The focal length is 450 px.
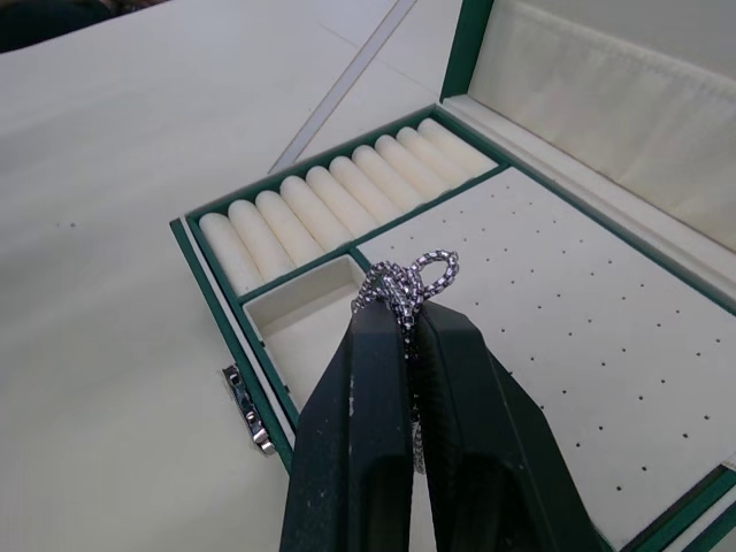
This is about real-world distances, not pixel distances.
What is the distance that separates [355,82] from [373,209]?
10.61 inches

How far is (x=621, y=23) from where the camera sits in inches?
7.29

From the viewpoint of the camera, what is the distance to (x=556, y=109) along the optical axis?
22.0 cm

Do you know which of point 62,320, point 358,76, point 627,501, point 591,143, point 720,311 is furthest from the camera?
point 358,76

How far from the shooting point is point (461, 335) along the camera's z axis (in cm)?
7.8

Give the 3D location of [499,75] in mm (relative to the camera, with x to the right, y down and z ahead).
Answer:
(72, -108, 243)

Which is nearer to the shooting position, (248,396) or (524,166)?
(248,396)

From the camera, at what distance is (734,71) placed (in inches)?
6.25

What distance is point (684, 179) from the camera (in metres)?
0.181

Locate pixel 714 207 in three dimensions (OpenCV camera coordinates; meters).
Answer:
(0.137, -0.026, 0.175)

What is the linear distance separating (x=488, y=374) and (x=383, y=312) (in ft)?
0.082

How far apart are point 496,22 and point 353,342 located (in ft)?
0.743

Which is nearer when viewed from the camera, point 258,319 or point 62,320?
point 258,319

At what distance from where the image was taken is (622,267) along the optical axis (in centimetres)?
17.1

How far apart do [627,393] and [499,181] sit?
0.356ft

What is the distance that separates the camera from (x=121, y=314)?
26.5 cm

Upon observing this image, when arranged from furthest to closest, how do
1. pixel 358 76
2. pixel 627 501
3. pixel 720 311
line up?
pixel 358 76
pixel 720 311
pixel 627 501

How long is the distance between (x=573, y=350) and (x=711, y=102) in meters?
0.109

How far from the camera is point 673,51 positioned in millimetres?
172

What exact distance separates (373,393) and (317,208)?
161 millimetres

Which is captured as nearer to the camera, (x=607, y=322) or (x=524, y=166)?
(x=607, y=322)

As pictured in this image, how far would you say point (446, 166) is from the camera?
223 millimetres

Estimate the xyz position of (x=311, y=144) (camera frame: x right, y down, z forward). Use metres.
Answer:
(-0.047, -0.105, 0.368)
